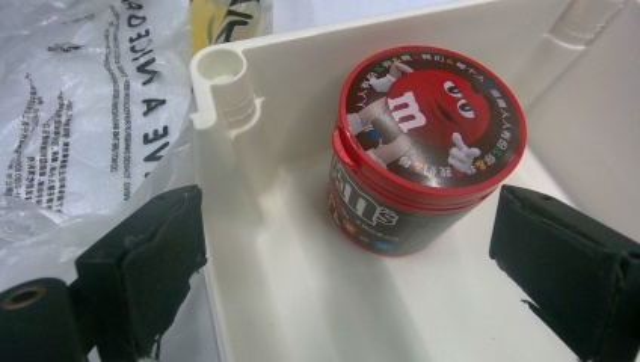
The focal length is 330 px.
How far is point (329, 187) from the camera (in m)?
0.15
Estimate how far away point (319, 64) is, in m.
0.13
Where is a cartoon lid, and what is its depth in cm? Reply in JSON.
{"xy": [433, 118], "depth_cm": 10.8}
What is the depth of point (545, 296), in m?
0.07
